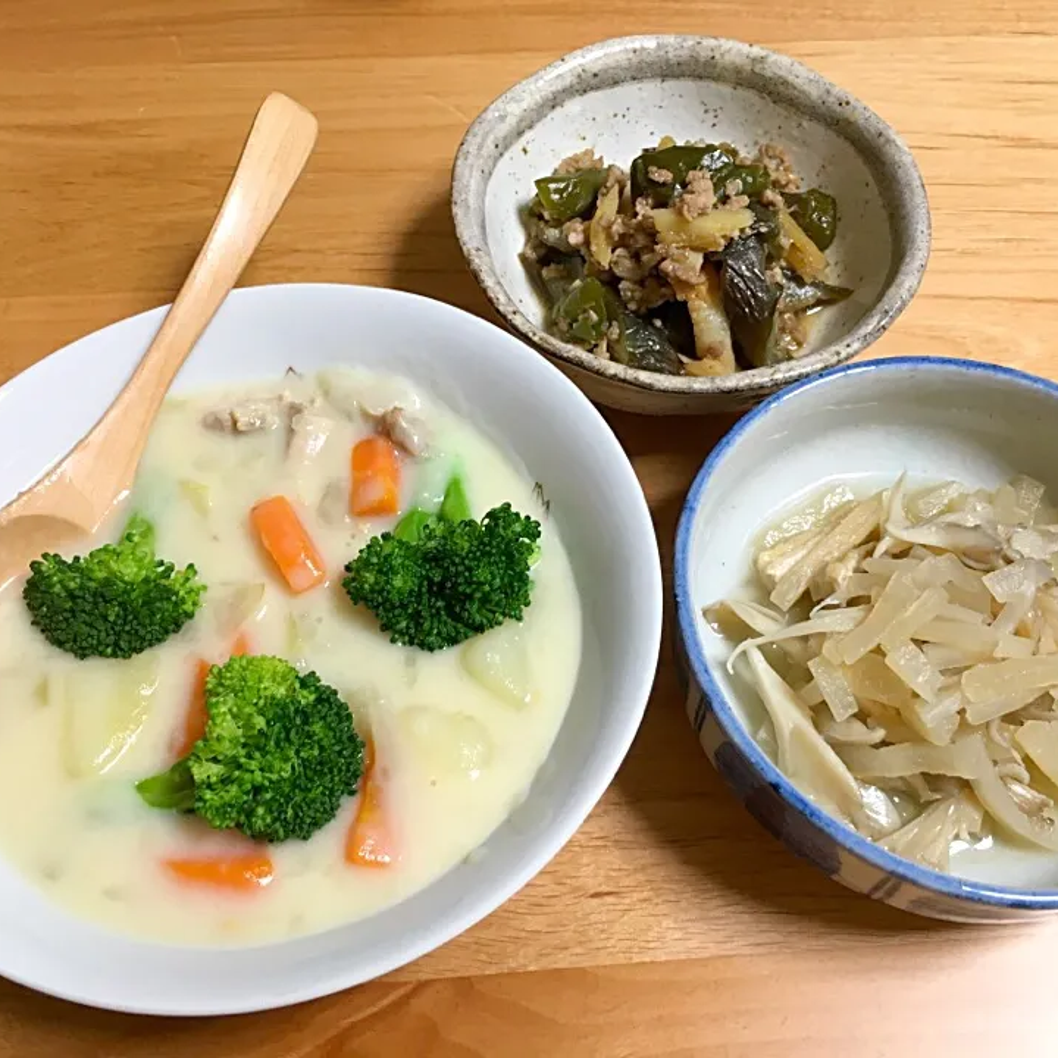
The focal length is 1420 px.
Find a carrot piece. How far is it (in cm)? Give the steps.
Location: (371, 820)
Endpoints: (369, 739), (371, 866)
Apparent span = √((371 − 369)² + (866 − 739)²) = 127 px
Physical span ≈ 2.9 cm
Depth = focal length × physical span / apparent span = 1420 × 2.9 / 127 = 32.4 cm
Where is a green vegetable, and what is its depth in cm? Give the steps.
Location: (266, 754)
Endpoints: (155, 807), (348, 710)
Apparent span = √((348 − 155)² + (807 − 710)²) = 216 px
Physical span ≈ 4.9 cm
Depth = focal length × physical span / apparent span = 1420 × 4.9 / 216 = 32.2 cm
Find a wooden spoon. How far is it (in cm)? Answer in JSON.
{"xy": [119, 428], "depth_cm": 36.4}
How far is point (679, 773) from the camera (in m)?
0.37
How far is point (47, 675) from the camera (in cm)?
34.4
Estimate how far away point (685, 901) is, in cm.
35.9
